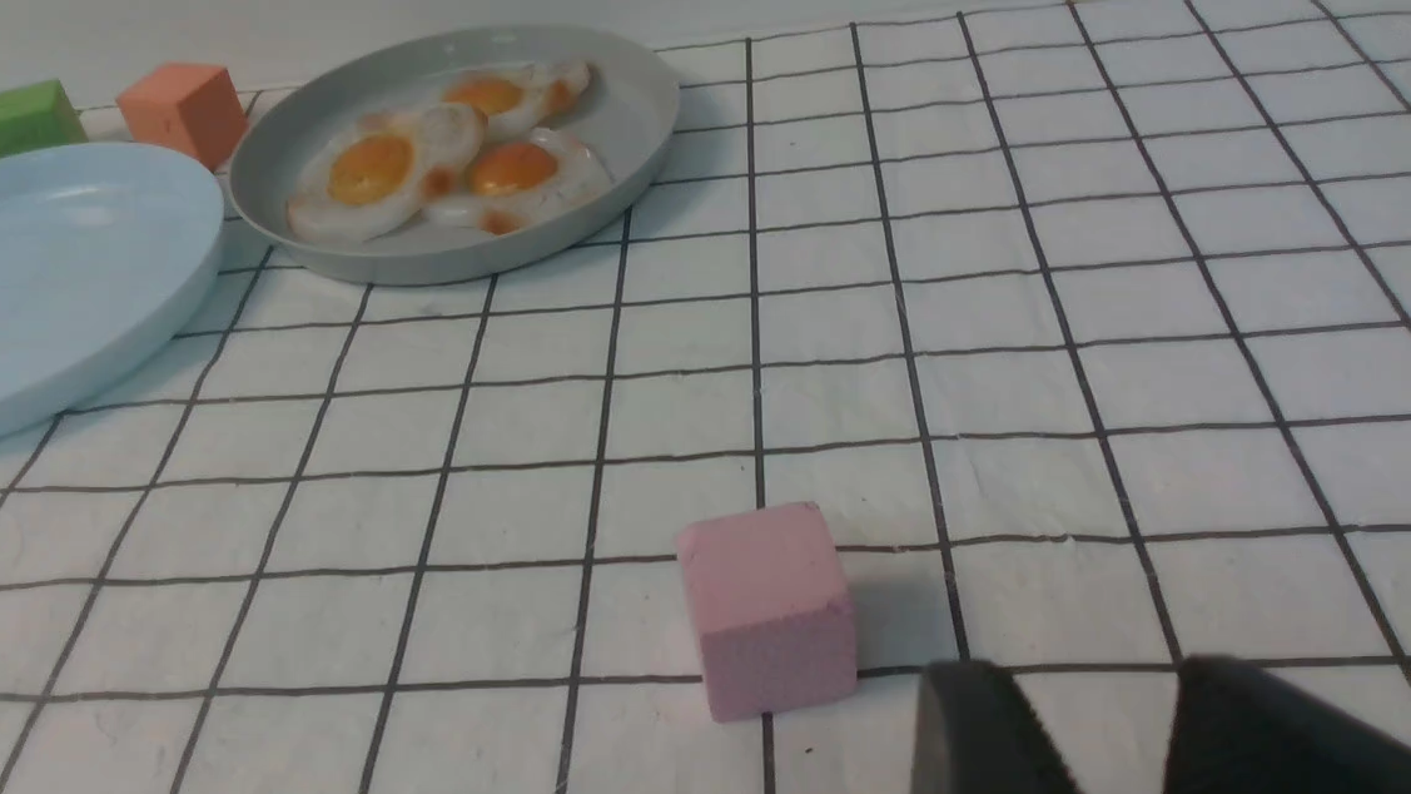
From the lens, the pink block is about 24.7 centimetres away.
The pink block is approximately 3.4 centimetres in width.
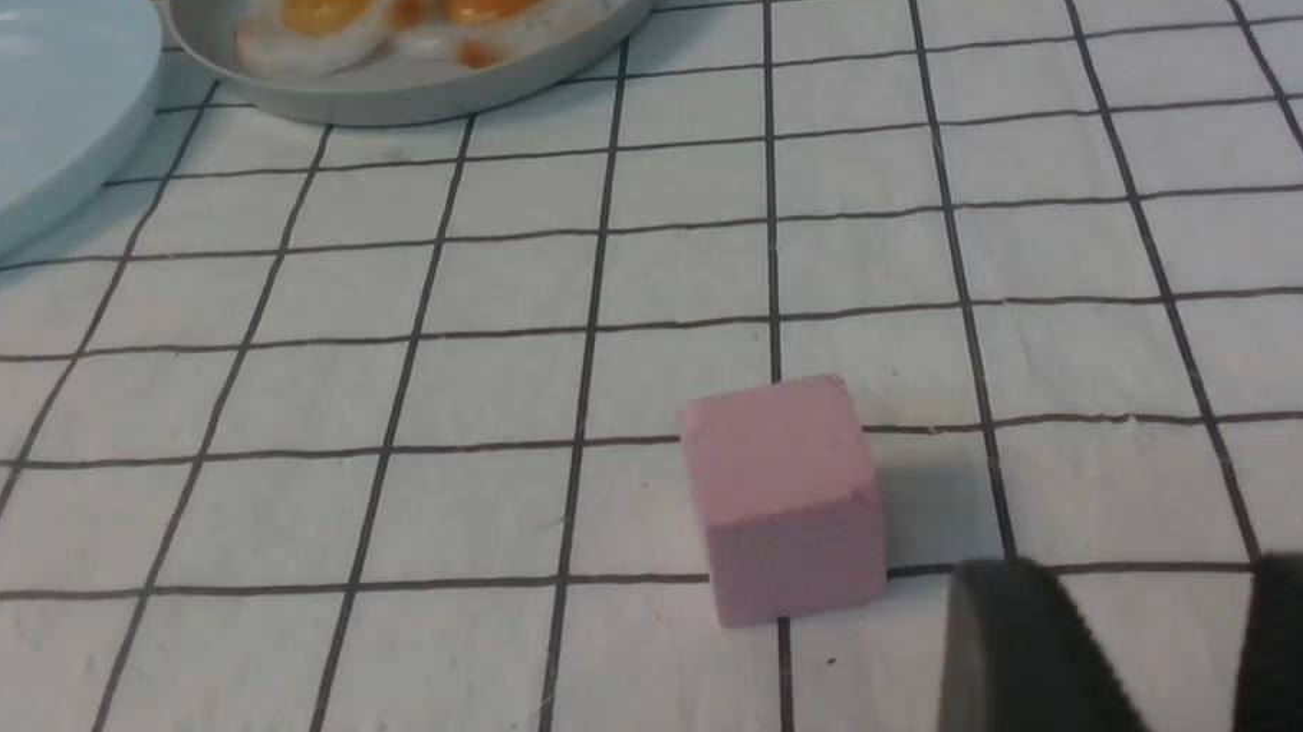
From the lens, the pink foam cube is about 24.6 centimetres away.
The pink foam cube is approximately 3.5 centimetres in width.
